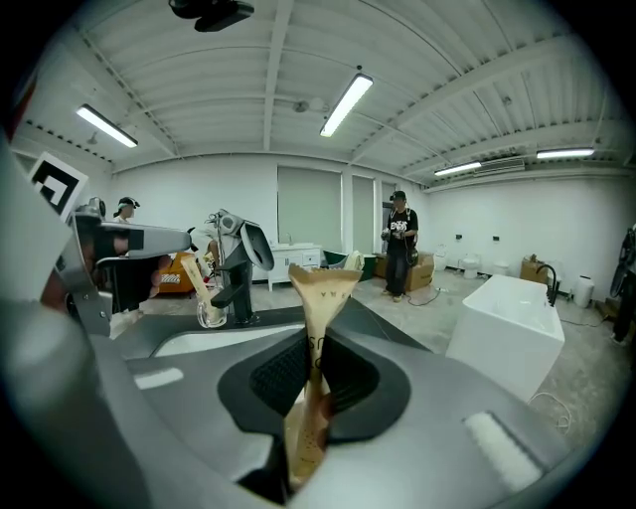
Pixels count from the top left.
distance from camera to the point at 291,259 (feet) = 8.9
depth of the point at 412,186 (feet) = 13.1
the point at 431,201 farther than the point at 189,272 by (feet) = 12.3
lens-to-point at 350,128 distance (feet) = 7.0
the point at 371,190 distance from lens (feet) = 12.2
